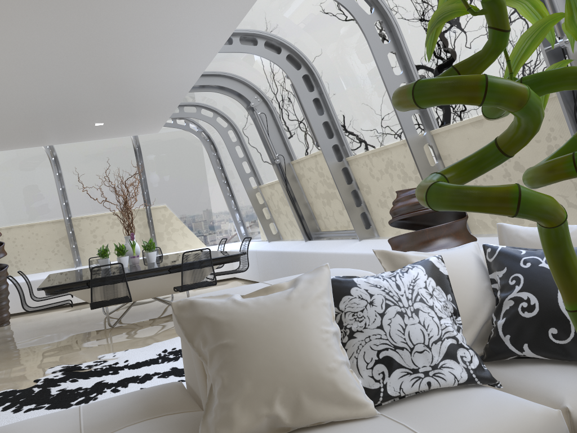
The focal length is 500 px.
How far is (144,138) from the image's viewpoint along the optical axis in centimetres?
973

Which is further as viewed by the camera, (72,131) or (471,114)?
(72,131)

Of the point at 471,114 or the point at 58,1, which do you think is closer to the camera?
the point at 58,1

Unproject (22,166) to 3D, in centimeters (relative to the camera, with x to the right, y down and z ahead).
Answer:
(-508, -95, 953)

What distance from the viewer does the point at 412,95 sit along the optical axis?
354 millimetres

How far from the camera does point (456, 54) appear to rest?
404cm

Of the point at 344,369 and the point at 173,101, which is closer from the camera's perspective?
the point at 344,369

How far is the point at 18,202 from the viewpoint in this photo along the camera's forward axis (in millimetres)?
9708

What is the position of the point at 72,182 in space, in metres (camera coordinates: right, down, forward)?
(-4.24, -0.67, 9.80)

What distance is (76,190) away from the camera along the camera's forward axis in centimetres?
986

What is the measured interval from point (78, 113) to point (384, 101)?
410 centimetres

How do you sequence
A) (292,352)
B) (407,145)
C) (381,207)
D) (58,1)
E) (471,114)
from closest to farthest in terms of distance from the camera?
(292,352) → (58,1) → (471,114) → (407,145) → (381,207)

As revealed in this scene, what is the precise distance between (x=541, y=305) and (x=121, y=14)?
3584 mm

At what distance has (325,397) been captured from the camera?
158 cm

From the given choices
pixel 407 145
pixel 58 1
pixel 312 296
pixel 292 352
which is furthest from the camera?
pixel 407 145

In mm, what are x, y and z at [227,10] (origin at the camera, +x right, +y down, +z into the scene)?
(-504, -1694, 4121)

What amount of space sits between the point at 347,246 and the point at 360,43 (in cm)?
236

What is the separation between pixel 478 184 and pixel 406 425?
3.24 metres

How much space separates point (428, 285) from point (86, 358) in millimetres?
4354

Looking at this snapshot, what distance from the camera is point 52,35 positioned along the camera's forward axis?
4.11 metres

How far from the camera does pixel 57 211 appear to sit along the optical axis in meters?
9.89

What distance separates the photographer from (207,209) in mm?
10472

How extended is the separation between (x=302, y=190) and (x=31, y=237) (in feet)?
19.3
